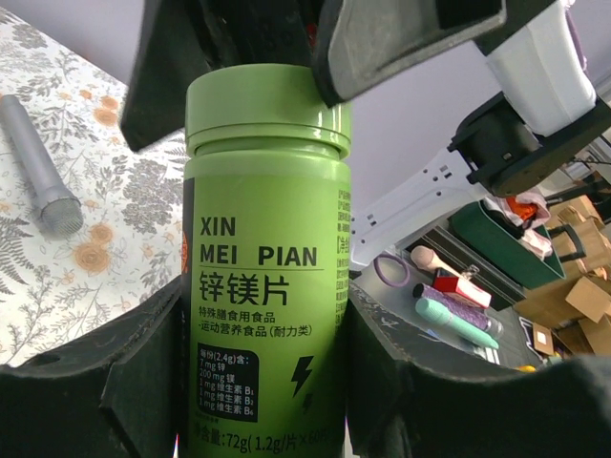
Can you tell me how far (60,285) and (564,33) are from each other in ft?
1.792

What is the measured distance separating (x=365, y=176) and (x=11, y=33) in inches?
27.36

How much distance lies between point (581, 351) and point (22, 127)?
354.5 centimetres

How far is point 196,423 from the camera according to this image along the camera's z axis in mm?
103

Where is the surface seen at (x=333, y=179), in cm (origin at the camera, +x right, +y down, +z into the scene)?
(0.7, -1.3, 10.7)

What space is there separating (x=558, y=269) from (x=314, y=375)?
3.660 feet

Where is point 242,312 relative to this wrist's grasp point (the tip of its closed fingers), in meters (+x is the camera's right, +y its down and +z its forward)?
(0.000, 0.000, -0.050)

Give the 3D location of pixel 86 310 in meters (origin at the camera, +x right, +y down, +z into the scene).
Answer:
(-0.261, 0.097, 0.464)

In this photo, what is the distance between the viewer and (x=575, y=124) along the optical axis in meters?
0.411

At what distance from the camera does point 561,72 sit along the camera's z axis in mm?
356

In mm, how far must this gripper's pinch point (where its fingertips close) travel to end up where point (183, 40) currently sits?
107

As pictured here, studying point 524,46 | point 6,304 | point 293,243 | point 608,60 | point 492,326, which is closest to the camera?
point 293,243

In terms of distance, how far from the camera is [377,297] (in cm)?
81.8

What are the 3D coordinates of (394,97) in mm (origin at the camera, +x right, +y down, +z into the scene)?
(160, -239, 765)

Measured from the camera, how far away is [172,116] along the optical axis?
0.162 m

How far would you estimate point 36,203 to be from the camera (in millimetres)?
502

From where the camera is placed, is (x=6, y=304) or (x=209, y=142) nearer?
(x=209, y=142)

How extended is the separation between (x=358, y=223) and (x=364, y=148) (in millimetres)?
330

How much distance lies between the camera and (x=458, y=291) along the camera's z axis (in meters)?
0.883

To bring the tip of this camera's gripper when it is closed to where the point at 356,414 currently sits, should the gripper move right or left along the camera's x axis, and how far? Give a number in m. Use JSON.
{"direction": "right", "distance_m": 0.029}

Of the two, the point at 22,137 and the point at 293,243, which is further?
the point at 22,137

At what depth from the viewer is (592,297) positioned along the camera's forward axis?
2.851m

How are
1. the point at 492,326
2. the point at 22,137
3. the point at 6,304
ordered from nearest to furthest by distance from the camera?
the point at 6,304 < the point at 22,137 < the point at 492,326

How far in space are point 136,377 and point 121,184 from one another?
587 millimetres

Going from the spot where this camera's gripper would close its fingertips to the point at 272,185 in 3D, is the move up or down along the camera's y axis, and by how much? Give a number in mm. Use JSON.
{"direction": "up", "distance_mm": 31}

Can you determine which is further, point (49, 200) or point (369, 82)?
point (49, 200)

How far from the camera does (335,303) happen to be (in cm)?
10.9
